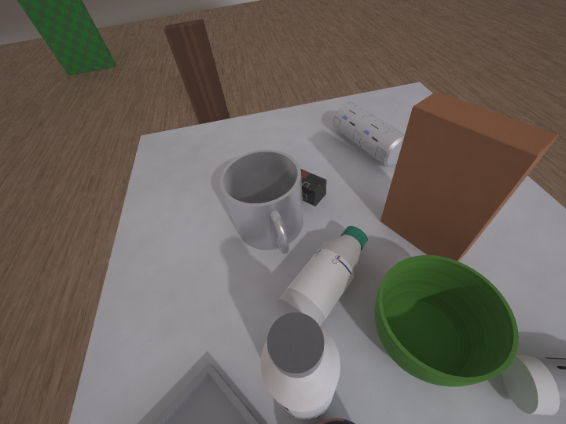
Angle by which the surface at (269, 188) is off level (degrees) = 89 degrees
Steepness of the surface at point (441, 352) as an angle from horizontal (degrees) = 0 degrees
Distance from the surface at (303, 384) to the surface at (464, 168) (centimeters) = 21.7 centimeters
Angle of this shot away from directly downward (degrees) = 40 degrees
